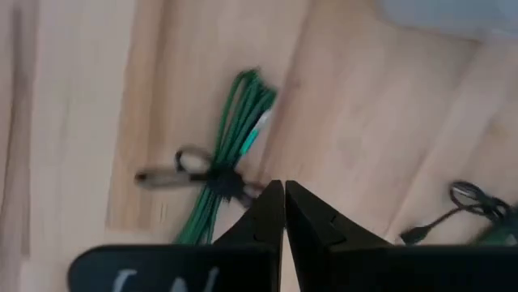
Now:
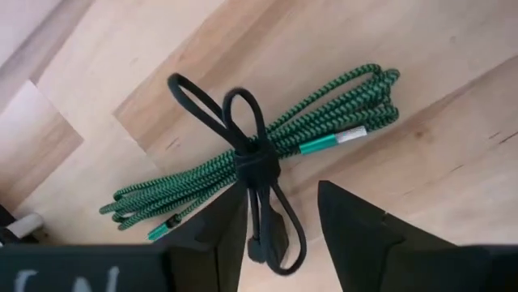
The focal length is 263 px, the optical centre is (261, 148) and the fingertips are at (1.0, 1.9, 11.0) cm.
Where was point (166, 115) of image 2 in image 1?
[143, 195]
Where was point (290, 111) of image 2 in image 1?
[220, 130]
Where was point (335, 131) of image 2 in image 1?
[253, 125]
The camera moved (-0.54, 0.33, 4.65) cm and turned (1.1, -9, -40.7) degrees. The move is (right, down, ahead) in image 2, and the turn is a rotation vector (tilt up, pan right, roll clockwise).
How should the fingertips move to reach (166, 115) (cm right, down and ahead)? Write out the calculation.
In image 1: (143, 195)
Lens distortion: small, but there's too little parallax to triangulate reliably
Estimated depth ≈ 14.5 cm
Right of the camera = (x - centre x) · depth / focal length = (166 - 261) · 14.5 / 263 = -5.2 cm
Down from the camera = (y - centre y) · depth / focal length = (115 - 148) · 14.5 / 263 = -1.8 cm
Offset = (right, down, depth) - fingertips = (-5.2, -1.8, 14.5) - (1.0, 1.9, 11.0) = (-6.2, -3.7, 3.5) cm
Would closing now pinch that exact spot? no
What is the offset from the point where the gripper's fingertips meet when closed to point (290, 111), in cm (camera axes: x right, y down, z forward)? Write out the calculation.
In image 1: (220, 130)
Lens distortion: small, but there's too little parallax to triangulate reliably
Estimated depth ≈ 12.5 cm
Right of the camera = (x - centre x) · depth / focal length = (290 - 261) · 12.5 / 263 = 1.4 cm
Down from the camera = (y - centre y) · depth / focal length = (111 - 148) · 12.5 / 263 = -1.8 cm
Offset = (right, down, depth) - fingertips = (1.4, -1.8, 12.5) - (1.0, 1.9, 11.0) = (0.4, -3.7, 1.5) cm
Would closing now pinch that exact spot? no
